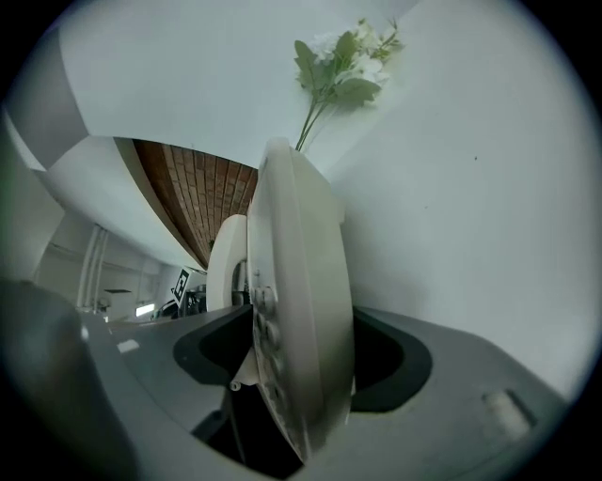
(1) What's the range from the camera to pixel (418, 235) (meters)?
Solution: ~0.064 meters
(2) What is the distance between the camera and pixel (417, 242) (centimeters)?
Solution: ~6.4 centimeters
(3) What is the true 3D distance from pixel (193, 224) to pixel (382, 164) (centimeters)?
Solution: ~150.0 centimeters
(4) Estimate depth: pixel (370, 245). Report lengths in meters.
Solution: ~0.092 meters
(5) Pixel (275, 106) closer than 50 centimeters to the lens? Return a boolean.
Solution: True
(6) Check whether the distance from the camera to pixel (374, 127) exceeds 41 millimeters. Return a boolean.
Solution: True
